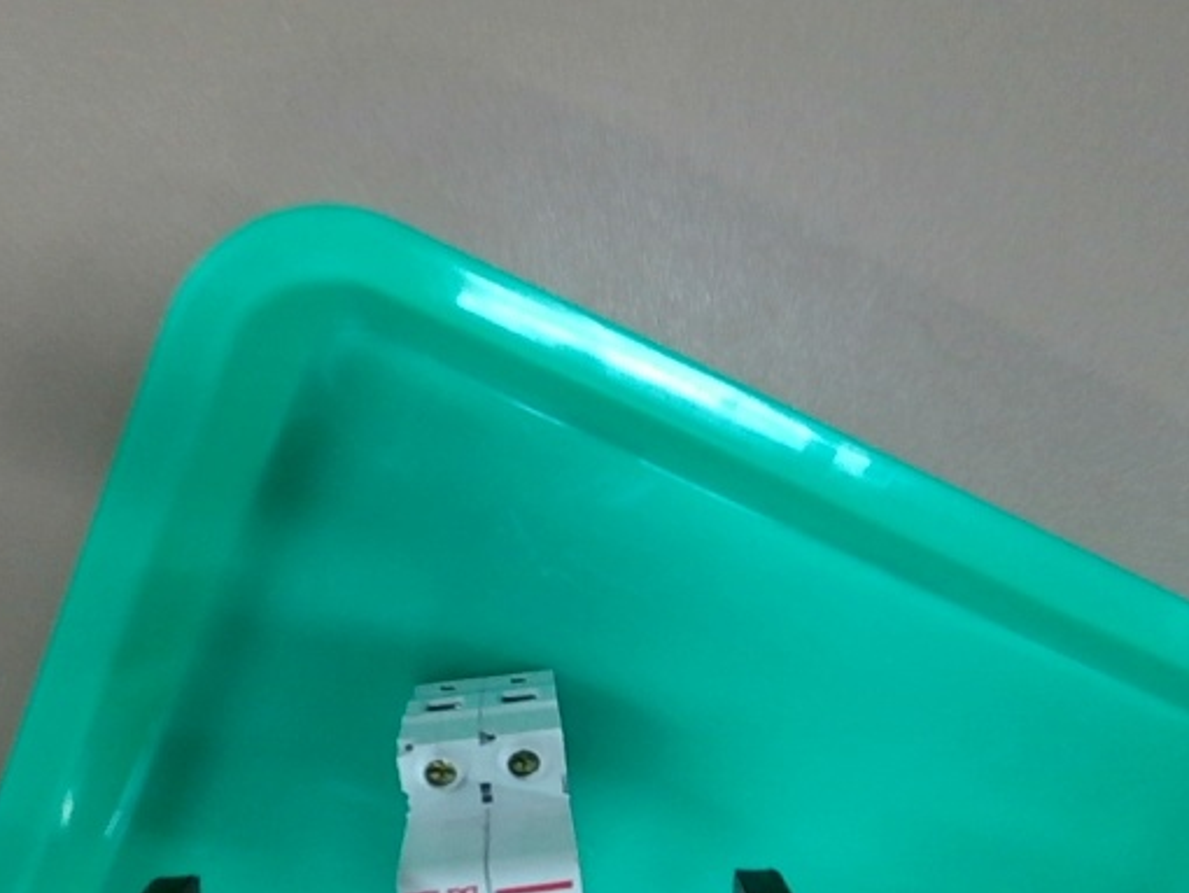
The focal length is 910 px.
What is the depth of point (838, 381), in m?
0.22
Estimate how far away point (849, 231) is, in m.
0.21
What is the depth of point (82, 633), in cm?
19.6
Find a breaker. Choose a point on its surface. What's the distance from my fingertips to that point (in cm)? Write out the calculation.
Where the fingertips would meet: pixel (468, 889), depth ≈ 16.4 cm
Breaker: pixel (495, 877), depth ≈ 17.1 cm
Ahead = object depth - fingertip depth = 17.1 - 16.4 = 0.7 cm
Right of the fingertips ≈ 0.5 cm
Down from the fingertips ≈ 0.0 cm
Straight-line distance = √(ahead² + right² + down²) = √(0.7² + 0.5² + 0.0²) = 0.9 cm
